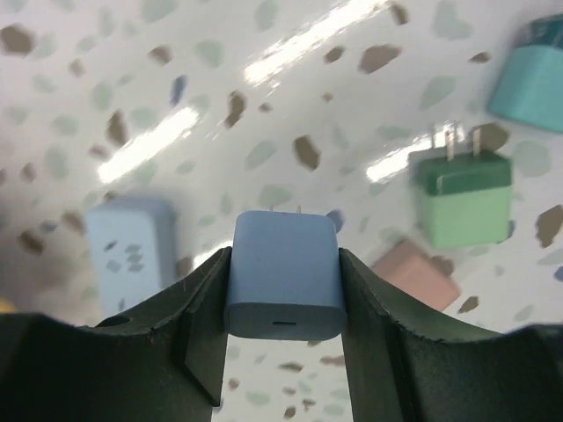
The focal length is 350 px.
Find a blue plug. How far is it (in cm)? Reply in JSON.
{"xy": [282, 272], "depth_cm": 12.1}
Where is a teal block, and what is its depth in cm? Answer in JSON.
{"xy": [532, 80], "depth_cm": 15.2}
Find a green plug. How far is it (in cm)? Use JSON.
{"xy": [464, 197], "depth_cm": 17.2}
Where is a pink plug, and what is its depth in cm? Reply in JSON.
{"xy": [415, 277], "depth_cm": 19.2}
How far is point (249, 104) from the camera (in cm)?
19.2
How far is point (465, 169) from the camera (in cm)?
16.9
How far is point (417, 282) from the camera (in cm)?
19.3
